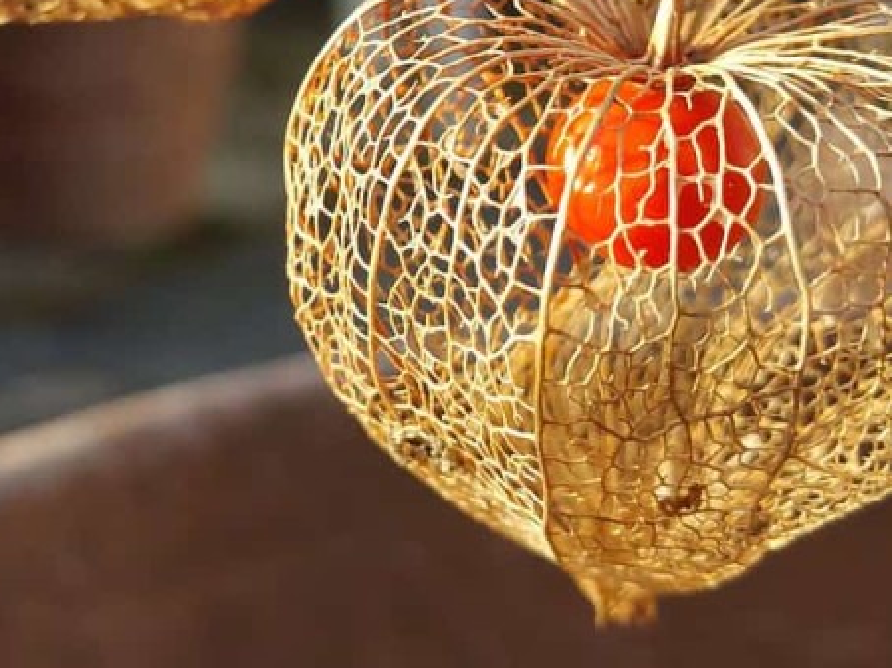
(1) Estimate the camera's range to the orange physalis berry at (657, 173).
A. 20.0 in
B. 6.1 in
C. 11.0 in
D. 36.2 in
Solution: B. 6.1 in
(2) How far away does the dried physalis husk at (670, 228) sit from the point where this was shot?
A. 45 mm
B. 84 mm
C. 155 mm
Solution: C. 155 mm
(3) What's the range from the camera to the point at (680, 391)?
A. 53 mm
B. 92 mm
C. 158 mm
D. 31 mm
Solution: C. 158 mm
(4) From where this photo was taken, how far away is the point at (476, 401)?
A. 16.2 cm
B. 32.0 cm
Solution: A. 16.2 cm
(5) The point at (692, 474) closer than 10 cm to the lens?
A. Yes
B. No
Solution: B. No
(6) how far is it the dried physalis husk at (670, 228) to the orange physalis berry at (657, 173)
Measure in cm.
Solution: 0.3 cm
